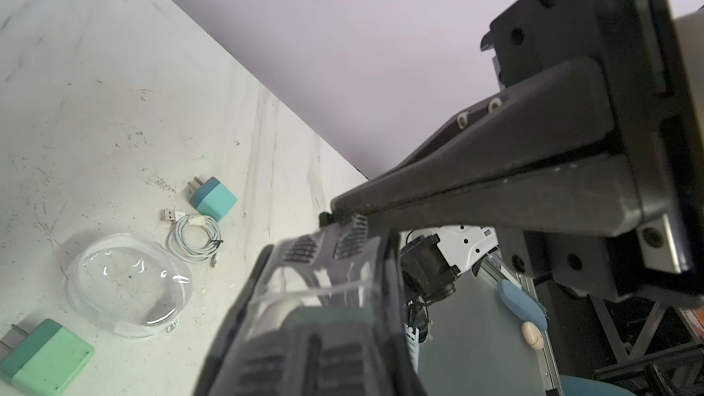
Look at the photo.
Looking at the light blue charger, how wide is it, in millimeters? Leave out the unit.
Answer:
48
What's the depth of the light blue charger in this frame, in millimeters? Leave out the unit.
Answer:
427
